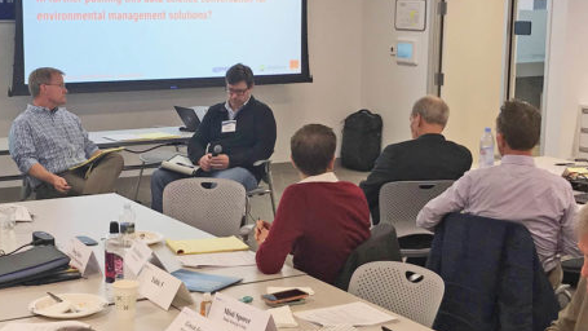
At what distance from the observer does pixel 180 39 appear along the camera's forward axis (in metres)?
9.74

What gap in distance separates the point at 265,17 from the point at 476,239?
6.49 meters

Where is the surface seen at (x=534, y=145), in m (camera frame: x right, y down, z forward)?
(1.02, -0.08, 4.39)

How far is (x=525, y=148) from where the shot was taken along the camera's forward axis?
14.3 feet

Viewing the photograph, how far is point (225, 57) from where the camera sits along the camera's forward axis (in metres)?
10.0

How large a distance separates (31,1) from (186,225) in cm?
480

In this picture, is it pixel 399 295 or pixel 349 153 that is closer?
pixel 399 295

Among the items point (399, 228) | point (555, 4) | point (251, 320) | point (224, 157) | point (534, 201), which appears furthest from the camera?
point (555, 4)

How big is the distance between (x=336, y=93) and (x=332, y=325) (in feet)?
26.0

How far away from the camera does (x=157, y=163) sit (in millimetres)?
8229

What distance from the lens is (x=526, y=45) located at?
9.72m

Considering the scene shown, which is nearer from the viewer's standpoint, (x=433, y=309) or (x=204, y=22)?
(x=433, y=309)

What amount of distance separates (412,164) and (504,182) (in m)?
1.24

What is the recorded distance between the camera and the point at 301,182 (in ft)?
13.7

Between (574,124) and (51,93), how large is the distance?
4775mm

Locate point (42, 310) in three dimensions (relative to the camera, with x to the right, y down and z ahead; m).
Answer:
(-0.84, 0.49, 3.39)

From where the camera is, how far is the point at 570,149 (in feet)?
29.9

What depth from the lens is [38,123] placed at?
648 cm

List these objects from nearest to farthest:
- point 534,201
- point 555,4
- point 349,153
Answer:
1. point 534,201
2. point 555,4
3. point 349,153

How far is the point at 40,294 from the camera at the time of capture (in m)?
3.67

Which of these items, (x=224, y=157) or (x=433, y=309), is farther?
(x=224, y=157)

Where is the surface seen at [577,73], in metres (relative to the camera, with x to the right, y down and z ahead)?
(2.45, -0.80, 9.03)

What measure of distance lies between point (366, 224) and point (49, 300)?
1.38m
